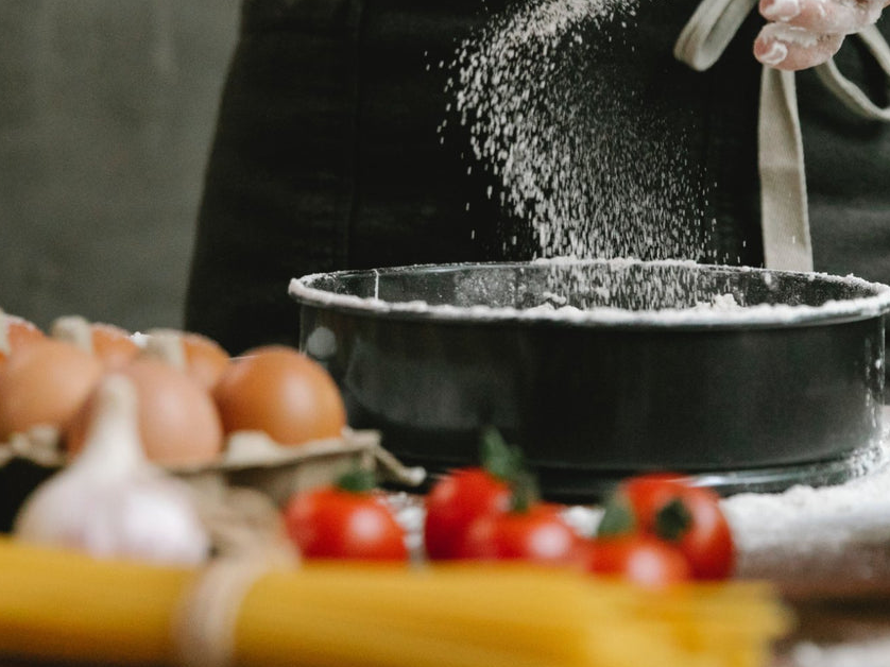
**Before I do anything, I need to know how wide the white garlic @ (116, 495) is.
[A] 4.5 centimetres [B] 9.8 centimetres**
A

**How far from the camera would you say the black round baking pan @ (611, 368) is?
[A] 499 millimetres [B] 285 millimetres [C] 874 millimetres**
C

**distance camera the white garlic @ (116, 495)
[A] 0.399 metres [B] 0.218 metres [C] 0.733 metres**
C

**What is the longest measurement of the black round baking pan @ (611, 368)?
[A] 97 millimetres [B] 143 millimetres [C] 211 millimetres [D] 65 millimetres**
C

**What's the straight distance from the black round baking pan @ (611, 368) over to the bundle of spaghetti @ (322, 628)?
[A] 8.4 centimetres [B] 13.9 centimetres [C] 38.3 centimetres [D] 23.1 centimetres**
D

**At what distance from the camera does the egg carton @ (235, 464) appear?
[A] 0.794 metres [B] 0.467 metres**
A

